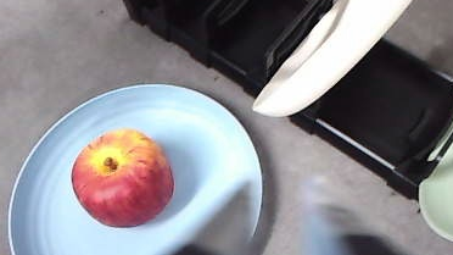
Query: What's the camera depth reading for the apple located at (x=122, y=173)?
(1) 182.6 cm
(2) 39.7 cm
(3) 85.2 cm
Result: (2) 39.7 cm
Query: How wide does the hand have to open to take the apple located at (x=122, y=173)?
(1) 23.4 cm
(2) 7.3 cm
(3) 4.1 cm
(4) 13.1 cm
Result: (2) 7.3 cm
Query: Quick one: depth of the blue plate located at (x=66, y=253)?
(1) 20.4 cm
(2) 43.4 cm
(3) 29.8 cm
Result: (2) 43.4 cm
